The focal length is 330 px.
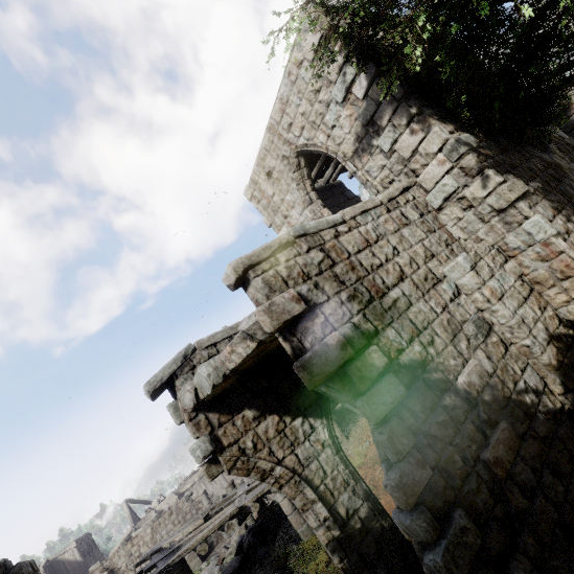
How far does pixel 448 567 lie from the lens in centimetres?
344

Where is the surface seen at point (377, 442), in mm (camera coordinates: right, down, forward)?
(1118, 1914, 4071)

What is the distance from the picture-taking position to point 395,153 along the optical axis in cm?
736

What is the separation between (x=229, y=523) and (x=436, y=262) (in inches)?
386

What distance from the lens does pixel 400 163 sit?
7.37 meters

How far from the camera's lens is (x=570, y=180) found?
7.53m

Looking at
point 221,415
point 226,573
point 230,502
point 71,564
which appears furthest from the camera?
point 71,564

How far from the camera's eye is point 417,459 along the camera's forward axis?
399 centimetres

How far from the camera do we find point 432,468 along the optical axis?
409cm

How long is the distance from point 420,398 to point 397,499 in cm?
134

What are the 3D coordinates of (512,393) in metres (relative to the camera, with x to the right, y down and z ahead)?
(3.54, 1.67, 5.11)

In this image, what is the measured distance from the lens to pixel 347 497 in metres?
6.63

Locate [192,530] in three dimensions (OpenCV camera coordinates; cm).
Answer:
(-321, 834, 1159)

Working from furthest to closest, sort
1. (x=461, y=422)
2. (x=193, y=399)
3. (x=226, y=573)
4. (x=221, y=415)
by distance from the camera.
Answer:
(x=226, y=573), (x=221, y=415), (x=193, y=399), (x=461, y=422)

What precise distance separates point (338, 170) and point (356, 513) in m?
11.5

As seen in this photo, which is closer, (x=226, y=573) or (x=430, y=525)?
(x=430, y=525)

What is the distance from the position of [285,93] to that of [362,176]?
10.5 feet

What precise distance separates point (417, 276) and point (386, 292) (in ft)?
2.93

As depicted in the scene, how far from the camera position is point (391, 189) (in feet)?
23.0

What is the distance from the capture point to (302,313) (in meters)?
4.55

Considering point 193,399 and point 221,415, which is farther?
point 221,415

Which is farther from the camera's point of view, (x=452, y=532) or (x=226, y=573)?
(x=226, y=573)

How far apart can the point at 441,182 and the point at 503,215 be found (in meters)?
1.36
